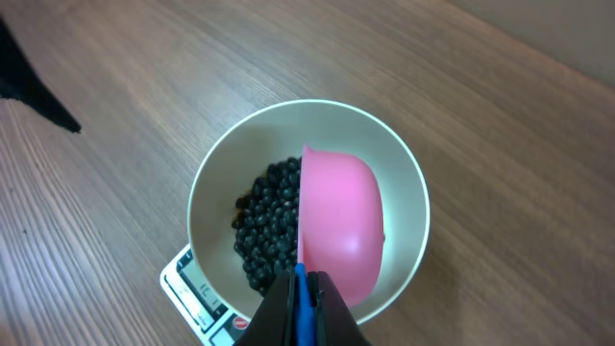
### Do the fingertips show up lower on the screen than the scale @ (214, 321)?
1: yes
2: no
2

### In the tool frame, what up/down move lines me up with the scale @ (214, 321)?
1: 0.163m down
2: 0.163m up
1

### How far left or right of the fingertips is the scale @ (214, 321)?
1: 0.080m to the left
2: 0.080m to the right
1

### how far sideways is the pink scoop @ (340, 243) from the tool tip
0.014m to the right

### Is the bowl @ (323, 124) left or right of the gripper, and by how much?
0.015m to the right

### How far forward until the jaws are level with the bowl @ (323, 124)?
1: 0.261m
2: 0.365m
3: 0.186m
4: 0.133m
3

